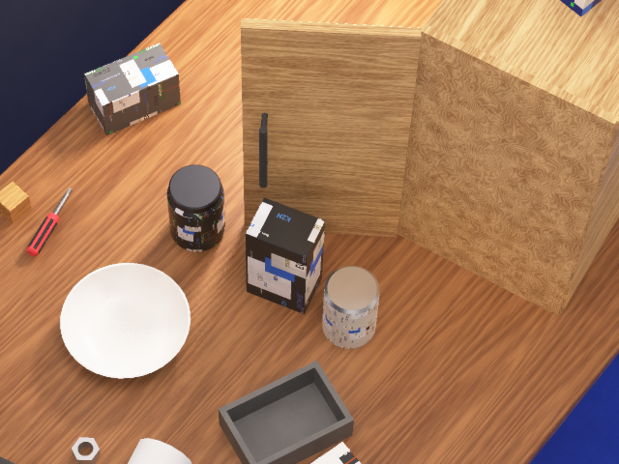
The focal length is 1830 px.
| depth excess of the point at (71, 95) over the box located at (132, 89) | 0.55m |
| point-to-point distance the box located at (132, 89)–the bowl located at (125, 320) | 0.34m |
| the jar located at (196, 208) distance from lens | 2.48m |
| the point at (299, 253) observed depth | 2.40m |
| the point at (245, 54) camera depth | 2.23m |
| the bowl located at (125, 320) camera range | 2.52m |
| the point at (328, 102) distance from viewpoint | 2.31m |
